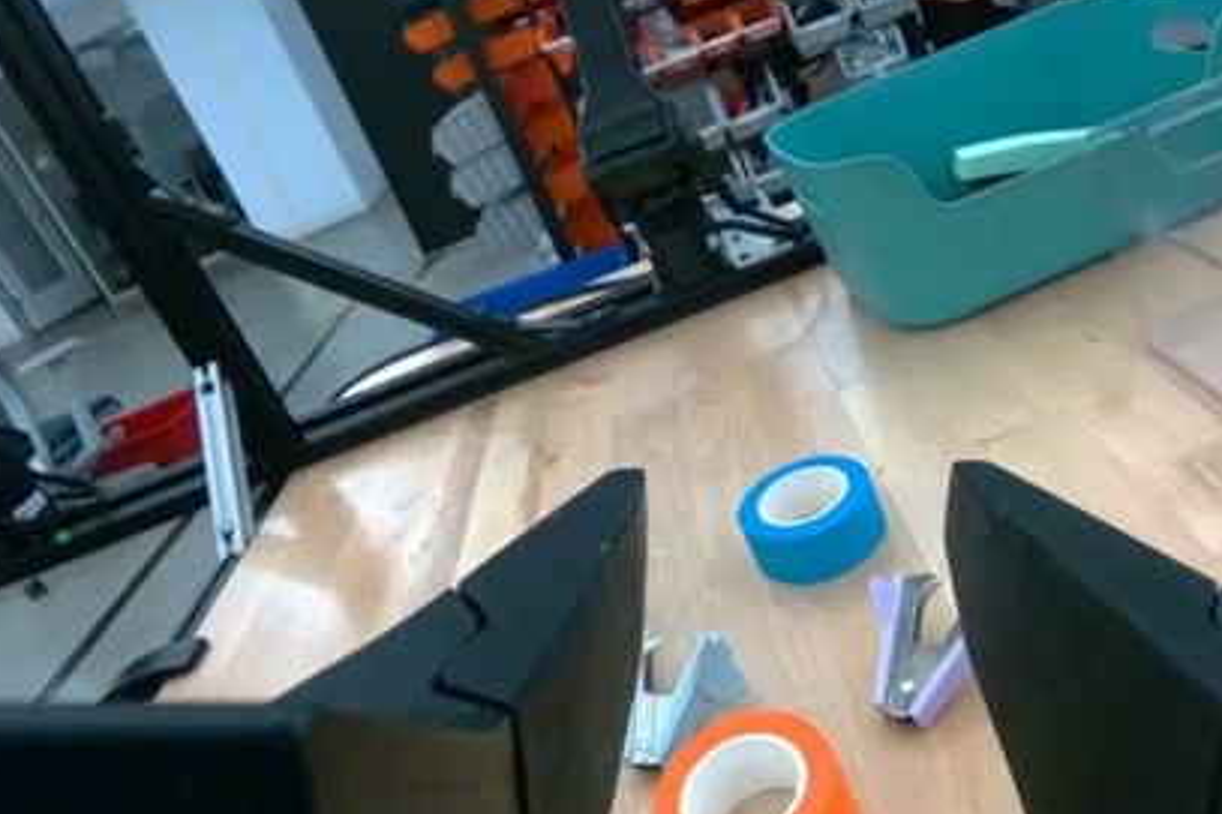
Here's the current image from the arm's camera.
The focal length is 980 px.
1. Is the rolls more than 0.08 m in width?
no
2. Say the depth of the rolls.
0.455 m
